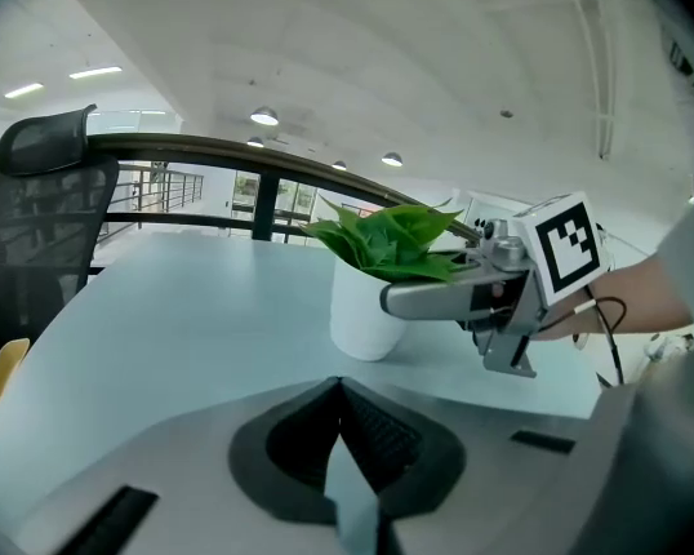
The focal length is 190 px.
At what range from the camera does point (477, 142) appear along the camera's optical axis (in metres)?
3.465

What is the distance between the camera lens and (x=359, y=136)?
214.08 inches

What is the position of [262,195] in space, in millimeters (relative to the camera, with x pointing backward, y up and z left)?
(-537, 251, 253)

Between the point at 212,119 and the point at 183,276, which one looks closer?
the point at 183,276

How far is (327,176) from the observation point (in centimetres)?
59.5

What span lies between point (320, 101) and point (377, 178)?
126.74 inches

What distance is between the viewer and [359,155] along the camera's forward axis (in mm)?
6938

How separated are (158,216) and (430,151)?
5934 millimetres

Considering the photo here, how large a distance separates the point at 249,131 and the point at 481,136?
6562 mm

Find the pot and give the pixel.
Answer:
(365, 316)

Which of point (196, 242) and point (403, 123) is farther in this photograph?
point (403, 123)

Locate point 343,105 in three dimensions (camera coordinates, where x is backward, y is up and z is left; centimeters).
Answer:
(-392.7, 425.2, 1.8)

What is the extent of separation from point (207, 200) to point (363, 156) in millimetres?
6087

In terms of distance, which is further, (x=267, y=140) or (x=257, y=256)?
(x=267, y=140)

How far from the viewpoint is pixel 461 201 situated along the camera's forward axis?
4.928 metres

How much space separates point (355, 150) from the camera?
6.594 m

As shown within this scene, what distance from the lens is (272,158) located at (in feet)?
1.618

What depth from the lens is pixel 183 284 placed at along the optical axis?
9.39 inches
